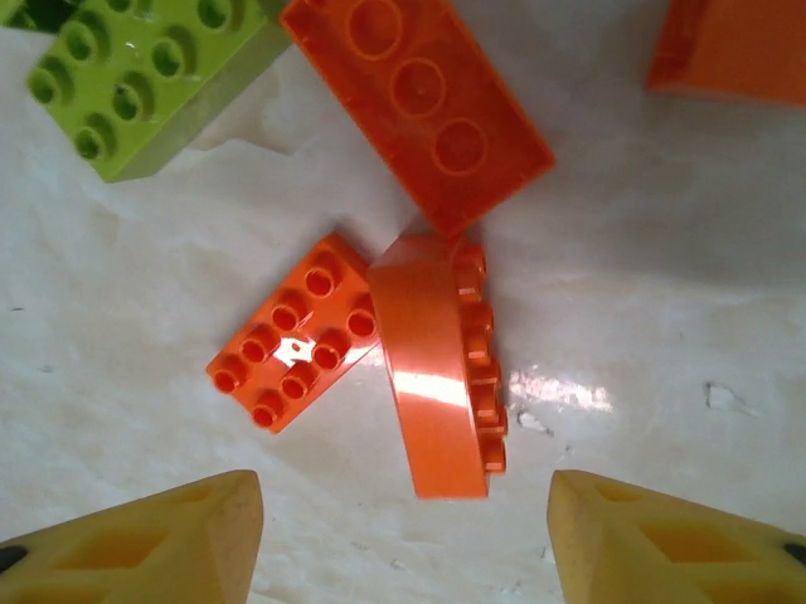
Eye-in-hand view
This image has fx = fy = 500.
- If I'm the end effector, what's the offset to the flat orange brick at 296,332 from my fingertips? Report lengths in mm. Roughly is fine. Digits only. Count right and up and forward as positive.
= -32, 2, 59
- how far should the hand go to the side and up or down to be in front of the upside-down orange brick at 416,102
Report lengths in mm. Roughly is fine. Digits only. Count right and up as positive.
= 3, 65
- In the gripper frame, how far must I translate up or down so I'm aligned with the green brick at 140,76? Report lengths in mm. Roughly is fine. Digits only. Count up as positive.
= 71
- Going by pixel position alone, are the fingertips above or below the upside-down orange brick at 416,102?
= below
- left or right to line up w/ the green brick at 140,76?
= left
